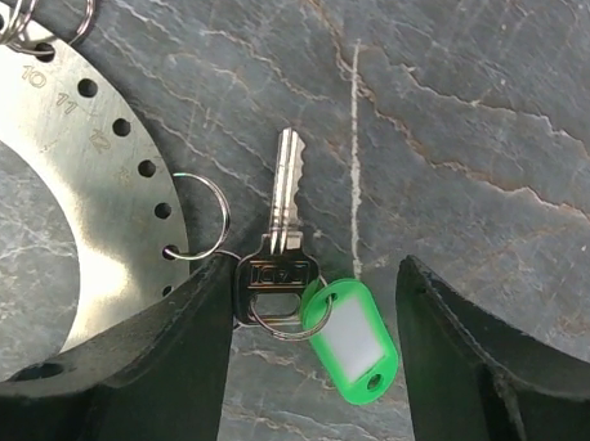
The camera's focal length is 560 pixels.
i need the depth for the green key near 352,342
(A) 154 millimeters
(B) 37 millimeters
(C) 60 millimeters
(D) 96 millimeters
A

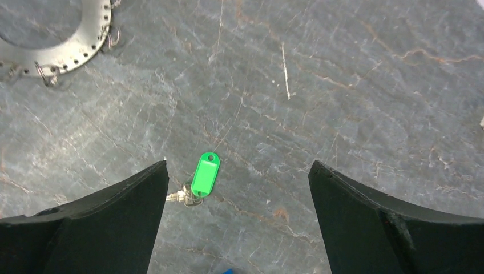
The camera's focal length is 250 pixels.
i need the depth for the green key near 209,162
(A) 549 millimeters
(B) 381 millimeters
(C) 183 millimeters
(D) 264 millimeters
D

